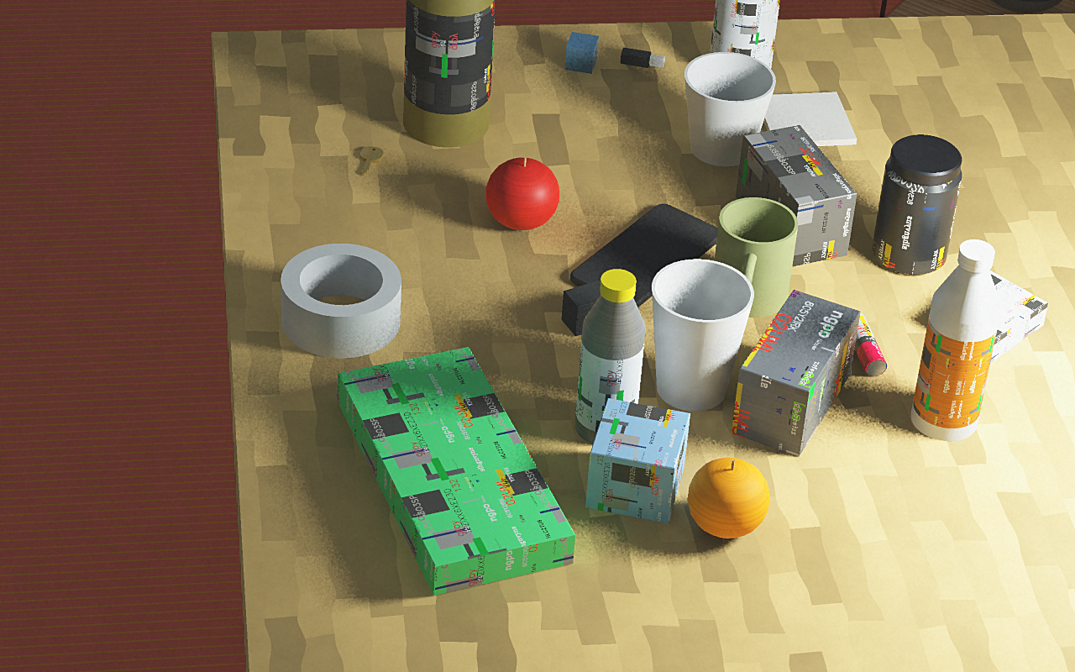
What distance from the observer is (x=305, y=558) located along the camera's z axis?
2.206 meters

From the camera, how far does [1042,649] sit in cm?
216.9

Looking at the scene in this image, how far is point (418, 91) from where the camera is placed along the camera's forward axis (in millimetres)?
2651

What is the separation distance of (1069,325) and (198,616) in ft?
3.896

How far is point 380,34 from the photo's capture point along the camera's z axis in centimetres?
283.9

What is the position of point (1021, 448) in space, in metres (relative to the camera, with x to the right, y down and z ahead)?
(0.432, 0.100, 2.365)

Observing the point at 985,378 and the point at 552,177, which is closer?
the point at 985,378

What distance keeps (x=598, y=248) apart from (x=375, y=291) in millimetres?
237

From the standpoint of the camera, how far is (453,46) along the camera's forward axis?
260.7cm

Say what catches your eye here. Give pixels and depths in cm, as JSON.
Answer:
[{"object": "plug", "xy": [641, 58], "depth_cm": 281.0}, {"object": "cup", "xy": [726, 103], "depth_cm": 261.8}]

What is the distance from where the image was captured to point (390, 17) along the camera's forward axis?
13.968 ft

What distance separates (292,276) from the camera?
242.4 cm

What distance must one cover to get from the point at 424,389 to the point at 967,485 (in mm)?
483

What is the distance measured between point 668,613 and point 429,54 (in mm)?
703

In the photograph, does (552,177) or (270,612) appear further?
(552,177)

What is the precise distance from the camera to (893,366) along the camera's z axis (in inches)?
96.27

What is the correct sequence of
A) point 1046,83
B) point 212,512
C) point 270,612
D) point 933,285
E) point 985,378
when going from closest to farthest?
point 270,612
point 985,378
point 933,285
point 1046,83
point 212,512

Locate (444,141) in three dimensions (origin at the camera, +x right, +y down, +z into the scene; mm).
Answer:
(-94, -196, 2677)
